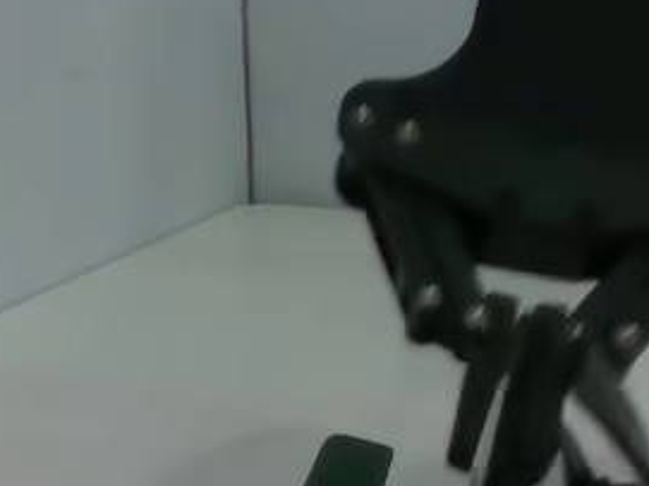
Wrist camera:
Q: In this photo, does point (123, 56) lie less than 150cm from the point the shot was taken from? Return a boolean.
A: True
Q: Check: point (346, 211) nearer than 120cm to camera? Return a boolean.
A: True
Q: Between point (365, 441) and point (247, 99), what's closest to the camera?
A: That's point (365, 441).
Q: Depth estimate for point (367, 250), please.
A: Around 84.9cm.
